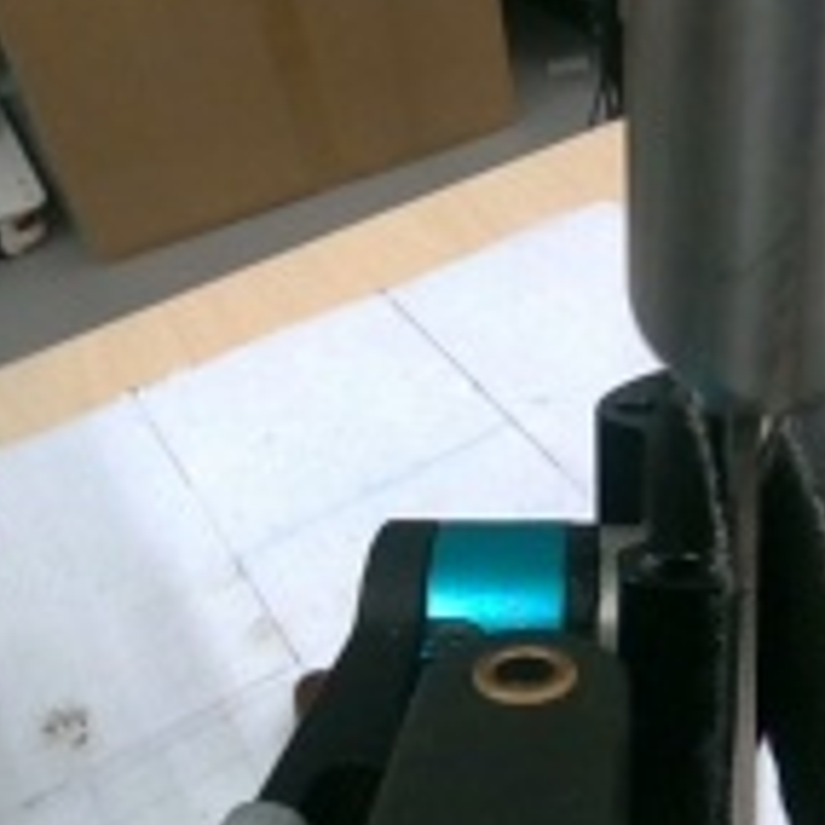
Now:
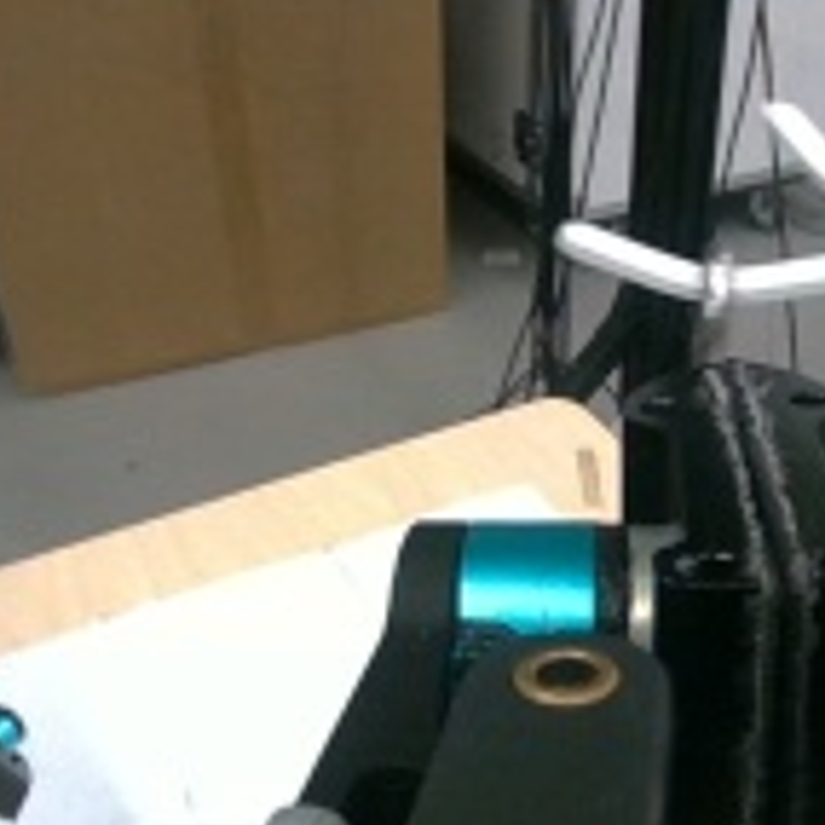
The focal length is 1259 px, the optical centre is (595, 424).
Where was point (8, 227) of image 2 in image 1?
[49, 89]
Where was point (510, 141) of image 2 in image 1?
out of view
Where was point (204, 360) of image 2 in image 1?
[271, 206]
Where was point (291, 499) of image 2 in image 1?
[338, 251]
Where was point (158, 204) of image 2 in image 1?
[197, 41]
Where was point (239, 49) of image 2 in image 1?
out of view
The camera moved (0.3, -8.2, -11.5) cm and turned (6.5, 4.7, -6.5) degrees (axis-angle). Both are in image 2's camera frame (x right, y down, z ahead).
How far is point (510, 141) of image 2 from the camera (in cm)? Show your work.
Match in image 1: out of view, so can't triangulate
Estimated depth ≈ 250.3 cm
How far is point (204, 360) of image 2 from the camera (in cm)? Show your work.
Match in image 1: (271, 206)
Lens distortion: small
With the camera's turn undone = (271, 206) rotated by (-6.5, -4.7, 6.5) degrees = (183, 306)
Disparity in y = 306 - 360 = -54 px
Pixels from centre = 306 - 424 = -118 px
Depth = (focal length · move down - pixels from centre · move ahead) / disparity = (1259 · (-8.2) - (-118) · (-11.5)) / (-54) = (-10323.8 - 1357) / (-54) = -11680.8 / (-54) = 216.3 cm
